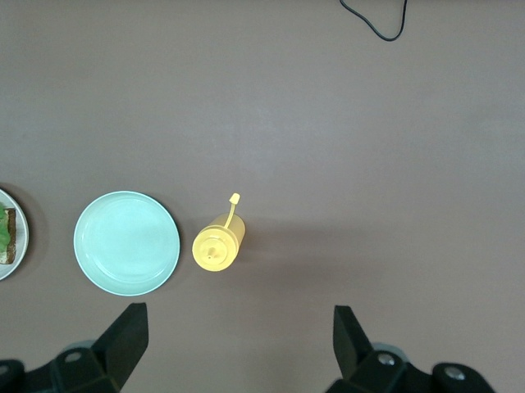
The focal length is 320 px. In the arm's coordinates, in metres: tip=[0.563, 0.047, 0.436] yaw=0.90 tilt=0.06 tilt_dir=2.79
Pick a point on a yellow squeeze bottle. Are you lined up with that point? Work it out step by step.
Yellow squeeze bottle: at (217, 243)
Spot straight below the gripper: (261, 216)
Gap right in the picture ≈ -0.055 m
Gap up in the picture ≈ -0.017 m
Picture right, in the arm's axes = (cos(yaw), sin(yaw)) = (cos(0.90), sin(0.90)) = (0.622, 0.783)
Picture up, in the arm's axes = (-sin(yaw), cos(yaw)) = (-0.783, 0.622)
Move = gap right × picture right + gap up × picture up = -0.055 × (0.622, 0.783) + (-0.017) × (-0.783, 0.622) = (-0.021, -0.054) m
New position = tip + move = (0.563, 0.047) + (-0.021, -0.054) = (0.542, -0.007) m
Distance to move = √((-0.021)² + (-0.054)²) = 0.058 m
Lined up (within 0.02 m)? 0.058 ≥ 0.02, so no
